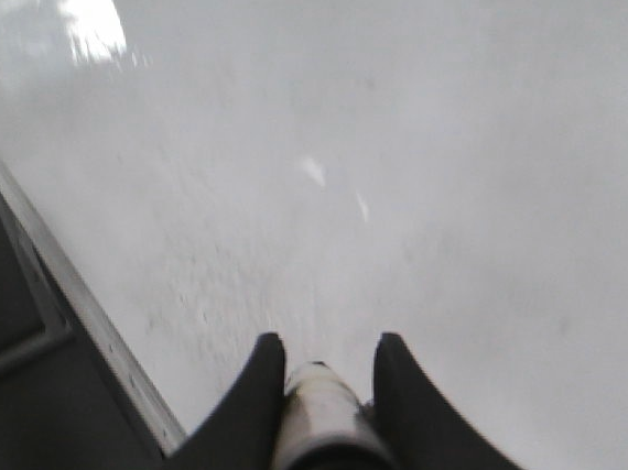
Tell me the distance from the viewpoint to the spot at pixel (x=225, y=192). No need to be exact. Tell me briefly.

That's 37 centimetres.

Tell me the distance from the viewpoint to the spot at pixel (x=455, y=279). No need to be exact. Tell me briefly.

That's 27 centimetres.

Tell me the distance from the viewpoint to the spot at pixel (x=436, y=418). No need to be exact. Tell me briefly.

That's 8 centimetres.

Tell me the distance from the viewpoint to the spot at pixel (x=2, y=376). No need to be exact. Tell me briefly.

That's 115 centimetres.

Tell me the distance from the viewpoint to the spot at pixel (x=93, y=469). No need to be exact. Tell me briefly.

That's 110 centimetres.

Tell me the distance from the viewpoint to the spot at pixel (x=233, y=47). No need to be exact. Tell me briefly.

That's 38 centimetres.

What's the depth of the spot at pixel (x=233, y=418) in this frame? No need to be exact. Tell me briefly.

About 8 centimetres from the camera.

